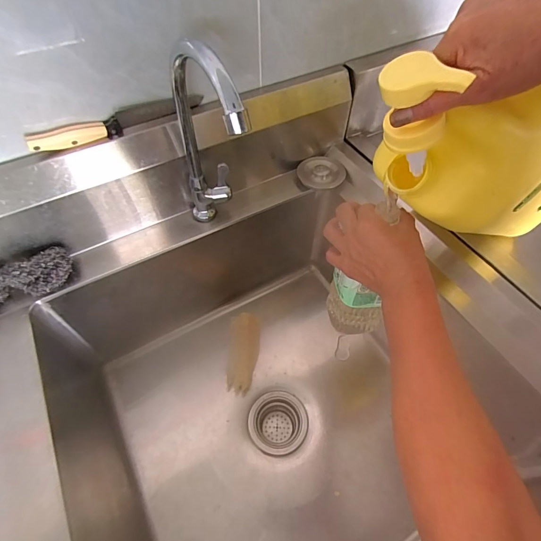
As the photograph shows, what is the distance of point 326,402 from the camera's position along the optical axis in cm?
64.7

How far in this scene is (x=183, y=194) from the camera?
0.548 meters

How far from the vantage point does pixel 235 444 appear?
1.971 ft

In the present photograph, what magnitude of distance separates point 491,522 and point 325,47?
0.612m

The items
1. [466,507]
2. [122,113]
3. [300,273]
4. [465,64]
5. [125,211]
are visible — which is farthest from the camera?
[300,273]

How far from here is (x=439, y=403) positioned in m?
0.252

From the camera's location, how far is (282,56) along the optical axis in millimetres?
514

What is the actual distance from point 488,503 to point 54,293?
0.527 metres

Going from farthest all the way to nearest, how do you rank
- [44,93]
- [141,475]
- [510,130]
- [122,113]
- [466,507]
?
[141,475], [122,113], [44,93], [510,130], [466,507]

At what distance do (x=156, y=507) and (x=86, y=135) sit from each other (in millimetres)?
565

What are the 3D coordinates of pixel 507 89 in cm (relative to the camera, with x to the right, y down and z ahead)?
(16.3, -12.4, 23.2)

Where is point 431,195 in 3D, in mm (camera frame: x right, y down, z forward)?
(158, -73, 331)

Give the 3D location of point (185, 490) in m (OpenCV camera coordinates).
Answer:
(-0.140, 0.362, 0.556)

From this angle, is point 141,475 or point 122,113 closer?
point 122,113

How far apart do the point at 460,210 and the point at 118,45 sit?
1.395 ft

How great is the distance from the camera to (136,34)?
0.400 m

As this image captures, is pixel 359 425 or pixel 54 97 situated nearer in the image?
pixel 54 97

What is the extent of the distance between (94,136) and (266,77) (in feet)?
0.882

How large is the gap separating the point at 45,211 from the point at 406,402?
479 millimetres

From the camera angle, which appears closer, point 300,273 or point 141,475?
point 141,475

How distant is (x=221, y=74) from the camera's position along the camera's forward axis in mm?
298

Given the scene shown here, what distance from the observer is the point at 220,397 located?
2.129ft

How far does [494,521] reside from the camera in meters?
0.198
